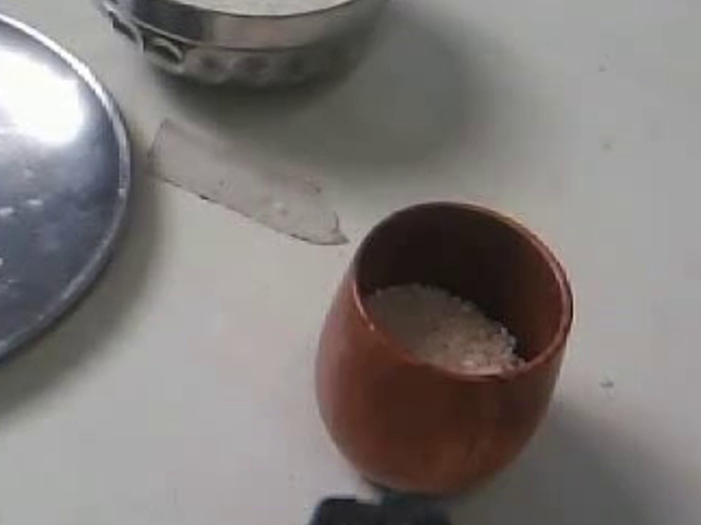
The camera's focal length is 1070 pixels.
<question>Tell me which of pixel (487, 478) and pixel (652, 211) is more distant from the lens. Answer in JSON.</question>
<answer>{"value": "pixel (652, 211)"}</answer>
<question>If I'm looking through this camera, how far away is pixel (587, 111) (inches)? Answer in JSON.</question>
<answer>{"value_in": 19.0}</answer>
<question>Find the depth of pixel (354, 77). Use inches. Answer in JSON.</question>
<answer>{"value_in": 18.8}</answer>
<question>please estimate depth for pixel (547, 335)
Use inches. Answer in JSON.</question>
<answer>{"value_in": 12.4}</answer>
